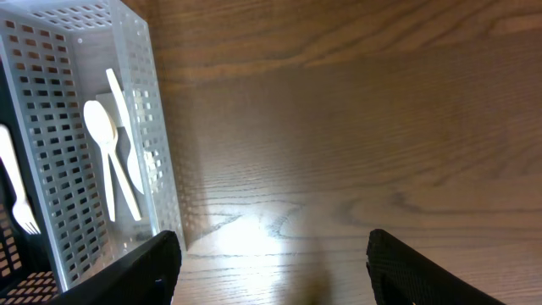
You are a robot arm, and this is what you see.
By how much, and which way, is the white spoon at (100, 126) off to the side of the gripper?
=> 21.3 cm left
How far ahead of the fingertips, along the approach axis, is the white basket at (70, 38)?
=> 29.7 cm
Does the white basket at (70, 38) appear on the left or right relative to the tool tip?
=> left
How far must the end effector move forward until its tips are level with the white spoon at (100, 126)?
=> 25.2 cm
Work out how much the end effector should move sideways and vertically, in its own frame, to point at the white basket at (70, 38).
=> 25.2 cm left; 5.8 cm up
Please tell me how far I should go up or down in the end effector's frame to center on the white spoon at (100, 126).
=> 4.3 cm down
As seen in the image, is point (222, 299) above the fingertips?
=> no
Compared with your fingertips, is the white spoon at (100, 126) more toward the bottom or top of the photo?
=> top
